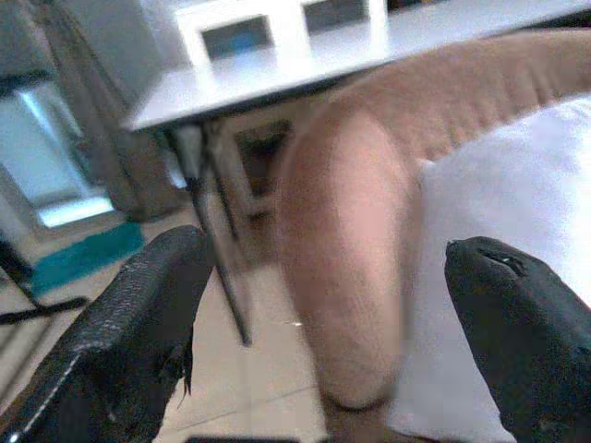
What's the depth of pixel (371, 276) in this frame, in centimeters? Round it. 46
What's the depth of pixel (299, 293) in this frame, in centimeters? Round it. 48
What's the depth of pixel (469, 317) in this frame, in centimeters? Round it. 9
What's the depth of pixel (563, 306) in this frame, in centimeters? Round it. 7
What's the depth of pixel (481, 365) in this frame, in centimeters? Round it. 9
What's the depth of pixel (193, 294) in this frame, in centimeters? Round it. 8
